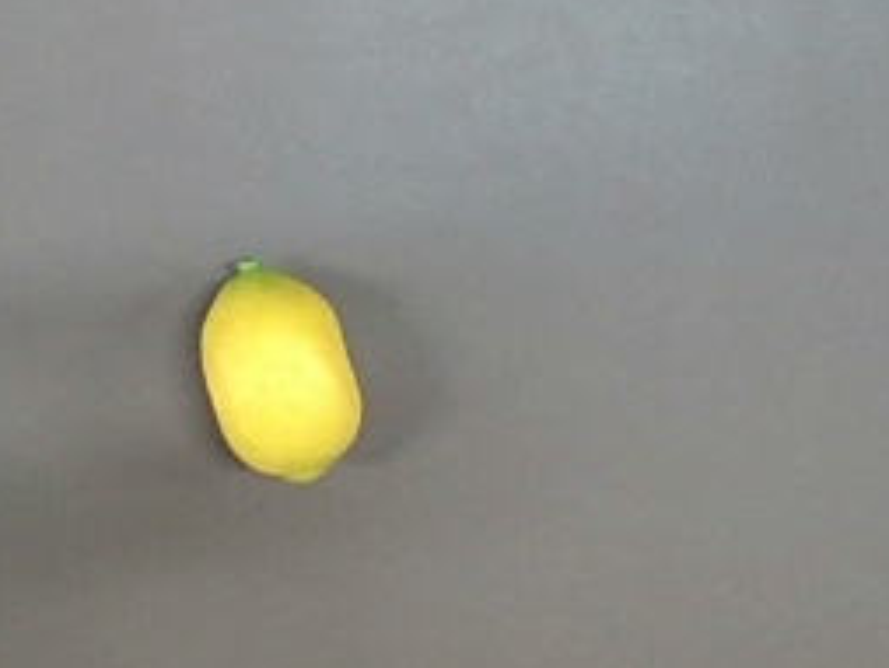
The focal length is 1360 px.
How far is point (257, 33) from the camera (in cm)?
57.8
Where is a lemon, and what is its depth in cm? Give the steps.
Position in the image: (271, 344)
Opposite edges: (243, 260), (310, 477)
Apparent size = √((310 - 243)² + (477 - 260)²) = 227 px
Real size ≈ 9.4 cm
Depth = focal length · real size / apparent size = 1360 · 9.4 / 227 = 56.3 cm
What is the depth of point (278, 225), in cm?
58.5
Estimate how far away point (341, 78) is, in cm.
57.9
